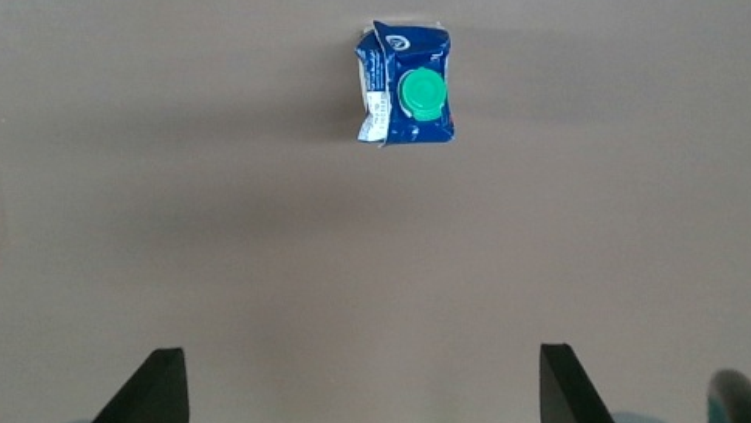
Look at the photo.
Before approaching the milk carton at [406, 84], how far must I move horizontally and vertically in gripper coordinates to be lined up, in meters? right 0.015 meters, up 0.067 meters
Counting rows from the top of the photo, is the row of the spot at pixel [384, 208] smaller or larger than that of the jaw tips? smaller
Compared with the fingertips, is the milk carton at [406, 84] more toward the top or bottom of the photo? top
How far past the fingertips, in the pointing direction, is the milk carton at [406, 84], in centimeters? about 24.2 centimeters
